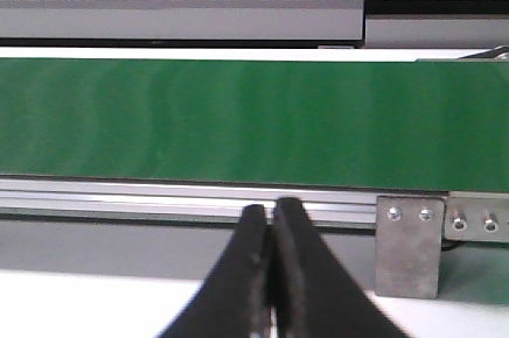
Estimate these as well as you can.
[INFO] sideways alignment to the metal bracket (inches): 3 to the right
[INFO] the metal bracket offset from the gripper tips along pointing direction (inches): 6
